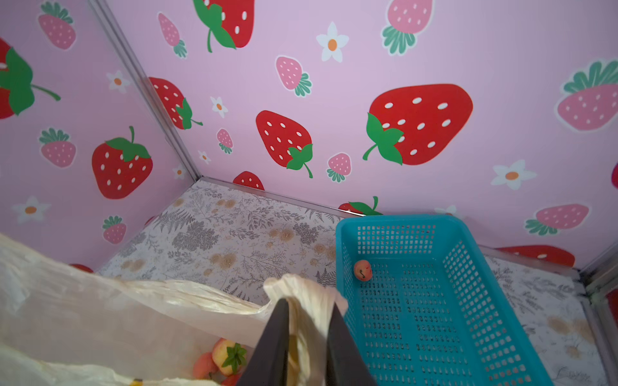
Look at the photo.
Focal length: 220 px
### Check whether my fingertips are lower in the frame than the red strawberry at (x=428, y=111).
Yes.

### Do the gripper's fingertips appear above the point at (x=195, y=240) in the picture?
No.

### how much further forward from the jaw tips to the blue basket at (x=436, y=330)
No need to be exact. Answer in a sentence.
Only counting the approach direction, the blue basket at (x=436, y=330) is forward of the fingertip plane by 7 inches.

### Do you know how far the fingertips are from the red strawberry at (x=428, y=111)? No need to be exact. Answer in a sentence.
The gap from the gripper tips to the red strawberry at (x=428, y=111) is around 17 inches.

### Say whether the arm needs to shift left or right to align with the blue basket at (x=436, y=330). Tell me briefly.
The blue basket at (x=436, y=330) lies to the gripper's right.

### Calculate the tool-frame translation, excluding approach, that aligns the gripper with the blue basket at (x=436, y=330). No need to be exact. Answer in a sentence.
The gripper should go 10 inches to the right and 13 inches down.

